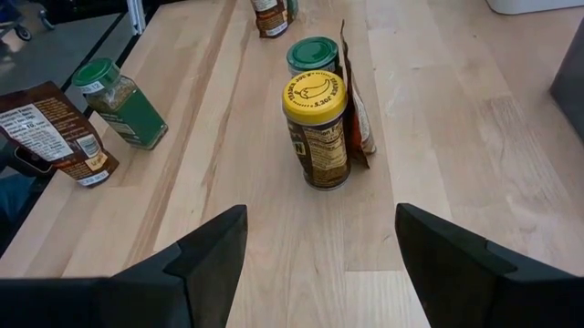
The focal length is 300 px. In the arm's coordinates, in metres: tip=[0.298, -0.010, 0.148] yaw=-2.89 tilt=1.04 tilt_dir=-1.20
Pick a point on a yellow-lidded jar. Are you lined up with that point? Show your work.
Yellow-lidded jar: pixel (317, 132)
Where the gripper would land if lowered straight down: (348, 309)
Error right in the image ~ -0.005 m
Error up in the image ~ 0.105 m
Image right, in the arm's axes = (cos(yaw), sin(yaw)) = (cos(-2.89), sin(-2.89)) = (-0.969, -0.249)
Image up, in the arm's axes = (-sin(yaw), cos(yaw)) = (0.249, -0.969)
Move = error right * image right + error up * image up = -0.005 * (-0.969, -0.249) + 0.105 * (0.249, -0.969) = (0.031, -0.100) m
New position = tip + move = (0.298, -0.010) + (0.031, -0.100) = (0.329, -0.110) m
Length of the move = sqrt(0.031**2 + (-0.100)**2) = 0.105 m
Lined up (within 0.02 m)? 0.105 >= 0.02, so no
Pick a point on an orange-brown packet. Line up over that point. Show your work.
Orange-brown packet: pixel (59, 132)
Where the gripper would land if lowered straight down: (348, 309)
Error right in the image ~ -0.278 m
Error up in the image ~ 0.167 m
Image right, in the arm's axes = (cos(yaw), sin(yaw)) = (cos(-2.89), sin(-2.89)) = (-0.969, -0.249)
Image up, in the arm's axes = (-sin(yaw), cos(yaw)) = (0.249, -0.969)
Move = error right * image right + error up * image up = -0.278 * (-0.969, -0.249) + 0.167 * (0.249, -0.969) = (0.311, -0.093) m
New position = tip + move = (0.298, -0.010) + (0.311, -0.093) = (0.609, -0.103) m
Length of the move = sqrt(0.311**2 + (-0.093)**2) = 0.325 m
Already lined up (within 0.02 m)? 0.325 >= 0.02, so no
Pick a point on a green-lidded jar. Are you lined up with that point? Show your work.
Green-lidded jar: pixel (121, 102)
Where the gripper would land if lowered straight down: (348, 309)
Error right in the image ~ -0.215 m
Error up in the image ~ 0.199 m
Image right, in the arm's axes = (cos(yaw), sin(yaw)) = (cos(-2.89), sin(-2.89)) = (-0.969, -0.249)
Image up, in the arm's axes = (-sin(yaw), cos(yaw)) = (0.249, -0.969)
Move = error right * image right + error up * image up = -0.215 * (-0.969, -0.249) + 0.199 * (0.249, -0.969) = (0.258, -0.139) m
New position = tip + move = (0.298, -0.010) + (0.258, -0.139) = (0.556, -0.149) m
Length of the move = sqrt(0.258**2 + (-0.139)**2) = 0.293 m
Lined up (within 0.02 m)? 0.293 >= 0.02, so no
